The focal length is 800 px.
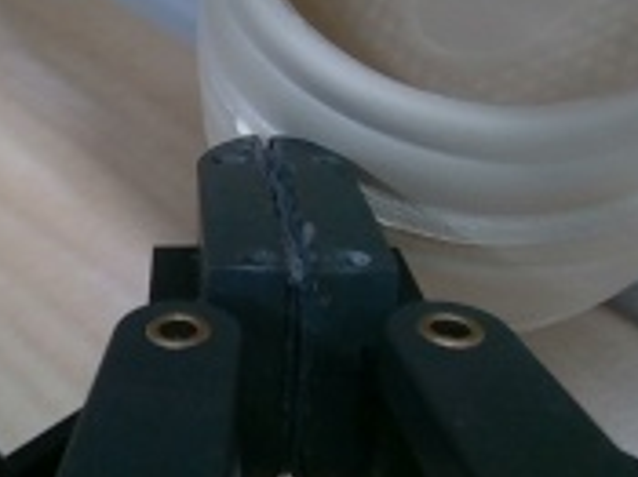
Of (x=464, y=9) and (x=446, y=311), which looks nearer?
(x=446, y=311)

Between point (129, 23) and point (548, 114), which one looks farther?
point (129, 23)

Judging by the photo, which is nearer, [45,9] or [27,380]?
[27,380]

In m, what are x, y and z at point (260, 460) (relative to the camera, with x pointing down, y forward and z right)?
(0.022, 0.080, -0.006)

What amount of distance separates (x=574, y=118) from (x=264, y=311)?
0.041 m

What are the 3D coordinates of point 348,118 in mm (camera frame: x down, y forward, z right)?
(-14, 95, 3)

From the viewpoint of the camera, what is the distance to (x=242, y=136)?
0.353ft

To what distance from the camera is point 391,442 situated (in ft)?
0.252

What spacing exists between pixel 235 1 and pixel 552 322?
3.18 inches

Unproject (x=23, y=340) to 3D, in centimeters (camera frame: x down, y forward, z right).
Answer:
(2.0, 14.7, -5.6)

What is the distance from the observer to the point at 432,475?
6.6cm

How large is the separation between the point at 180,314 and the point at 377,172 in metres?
0.037

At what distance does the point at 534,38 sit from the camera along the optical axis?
12.7cm

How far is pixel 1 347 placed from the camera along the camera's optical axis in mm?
146

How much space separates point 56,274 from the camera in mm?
152

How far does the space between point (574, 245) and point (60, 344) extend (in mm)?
93

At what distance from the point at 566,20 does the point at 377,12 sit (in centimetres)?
2.9

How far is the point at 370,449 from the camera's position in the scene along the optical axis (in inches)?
3.20

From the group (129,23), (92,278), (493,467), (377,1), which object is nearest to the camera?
(493,467)

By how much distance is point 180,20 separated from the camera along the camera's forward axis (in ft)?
0.541

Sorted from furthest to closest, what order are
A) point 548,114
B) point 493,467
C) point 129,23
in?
point 129,23, point 548,114, point 493,467

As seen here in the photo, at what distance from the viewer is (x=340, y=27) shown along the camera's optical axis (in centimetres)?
12.3
